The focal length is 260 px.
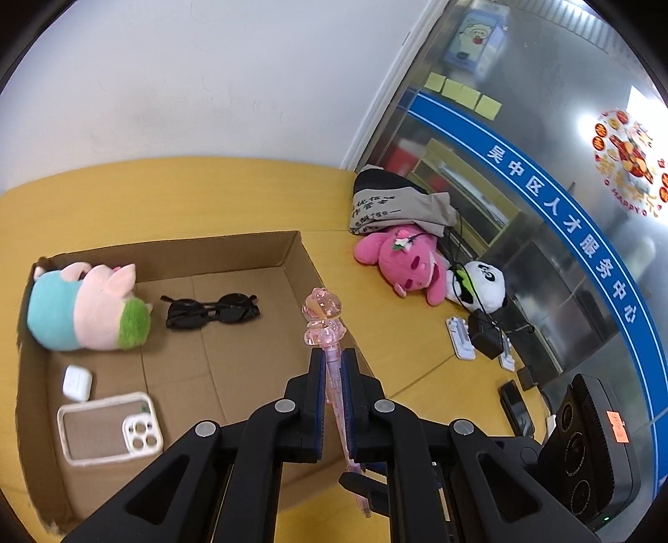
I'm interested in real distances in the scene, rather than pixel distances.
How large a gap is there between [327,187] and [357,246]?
316mm

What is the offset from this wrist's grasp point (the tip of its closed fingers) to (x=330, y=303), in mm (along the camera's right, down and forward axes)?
(0, -26, 4)

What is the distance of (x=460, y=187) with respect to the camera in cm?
73.7

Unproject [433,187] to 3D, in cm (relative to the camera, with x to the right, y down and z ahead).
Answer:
(37.6, -36.4, 83.0)

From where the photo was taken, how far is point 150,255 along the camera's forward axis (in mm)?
296

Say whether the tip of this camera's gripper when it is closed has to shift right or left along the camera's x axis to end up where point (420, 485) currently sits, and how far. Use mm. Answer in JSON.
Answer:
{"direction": "right", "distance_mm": 21}

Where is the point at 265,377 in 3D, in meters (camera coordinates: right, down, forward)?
(-0.087, 0.122, 0.323)

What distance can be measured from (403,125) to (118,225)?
3.286 feet

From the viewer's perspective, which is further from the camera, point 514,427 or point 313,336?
point 514,427

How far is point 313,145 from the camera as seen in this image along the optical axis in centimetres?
82.6

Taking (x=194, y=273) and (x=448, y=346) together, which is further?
(x=448, y=346)

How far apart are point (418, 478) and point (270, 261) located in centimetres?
42.5

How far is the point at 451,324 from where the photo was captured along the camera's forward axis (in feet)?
1.81

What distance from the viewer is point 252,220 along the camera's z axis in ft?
1.76

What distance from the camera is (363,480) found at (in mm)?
118

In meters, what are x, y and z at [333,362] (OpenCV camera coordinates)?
(0.002, 0.037, 0.123)

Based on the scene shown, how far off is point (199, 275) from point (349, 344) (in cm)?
26.1

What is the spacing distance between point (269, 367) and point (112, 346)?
213mm

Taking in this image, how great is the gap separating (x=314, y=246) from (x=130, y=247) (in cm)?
37.5

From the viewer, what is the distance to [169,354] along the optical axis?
0.28m

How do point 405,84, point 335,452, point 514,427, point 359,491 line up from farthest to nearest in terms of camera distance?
point 405,84 > point 514,427 > point 335,452 > point 359,491

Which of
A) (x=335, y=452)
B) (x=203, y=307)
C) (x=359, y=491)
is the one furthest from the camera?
(x=203, y=307)

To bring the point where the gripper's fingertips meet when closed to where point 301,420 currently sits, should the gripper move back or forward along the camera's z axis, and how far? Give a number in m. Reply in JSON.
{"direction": "back", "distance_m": 0.056}

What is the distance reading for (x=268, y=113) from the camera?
646mm

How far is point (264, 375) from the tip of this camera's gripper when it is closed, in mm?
229

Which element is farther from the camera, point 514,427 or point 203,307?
point 514,427

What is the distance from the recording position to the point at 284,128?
2.352ft
